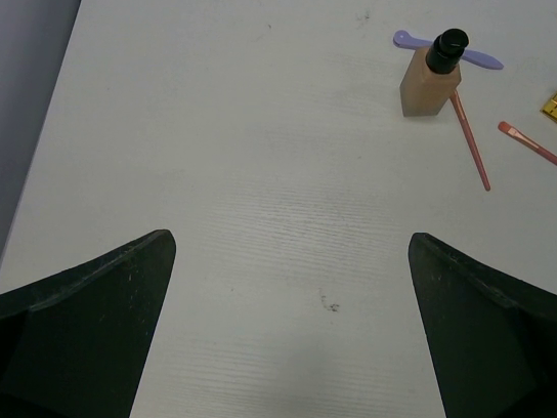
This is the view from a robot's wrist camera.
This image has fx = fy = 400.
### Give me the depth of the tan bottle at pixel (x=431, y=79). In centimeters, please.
Estimated at 29.7 cm.

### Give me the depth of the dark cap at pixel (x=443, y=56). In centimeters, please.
Estimated at 27.6 cm.

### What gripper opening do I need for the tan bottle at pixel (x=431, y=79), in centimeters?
Approximately 3.9 cm.

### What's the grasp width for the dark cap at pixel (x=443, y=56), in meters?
Something like 0.021 m.

